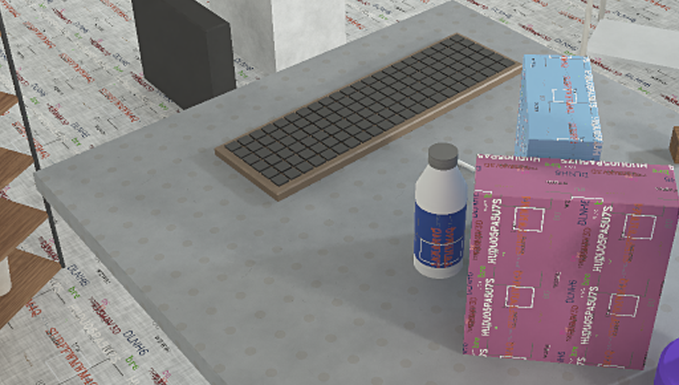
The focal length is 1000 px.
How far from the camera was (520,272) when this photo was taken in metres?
0.915

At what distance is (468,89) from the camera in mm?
1349

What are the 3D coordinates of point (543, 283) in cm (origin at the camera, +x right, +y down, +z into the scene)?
(18.5, 8.3, 91.9)

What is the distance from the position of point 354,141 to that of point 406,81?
15.6 cm

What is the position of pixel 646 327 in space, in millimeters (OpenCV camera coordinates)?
(283, 124, 934)

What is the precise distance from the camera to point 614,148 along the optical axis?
49.54 inches

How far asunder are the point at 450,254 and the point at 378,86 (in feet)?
1.202

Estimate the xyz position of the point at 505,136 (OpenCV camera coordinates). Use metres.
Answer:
(0.212, -0.072, 1.285)

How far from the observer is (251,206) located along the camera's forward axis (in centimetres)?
118.4

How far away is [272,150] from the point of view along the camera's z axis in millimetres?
1244

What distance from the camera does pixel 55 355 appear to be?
1.883 meters

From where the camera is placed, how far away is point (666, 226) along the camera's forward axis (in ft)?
2.824

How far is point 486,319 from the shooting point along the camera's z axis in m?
0.957

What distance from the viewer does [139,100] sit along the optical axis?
258.5 cm

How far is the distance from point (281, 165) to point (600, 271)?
0.450 metres
